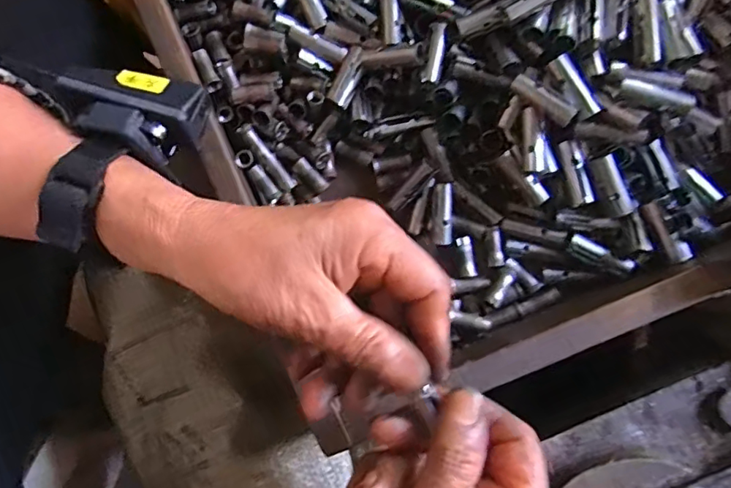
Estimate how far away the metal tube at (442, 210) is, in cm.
33.1
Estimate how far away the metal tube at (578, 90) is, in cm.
29.6
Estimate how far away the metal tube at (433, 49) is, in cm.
31.3
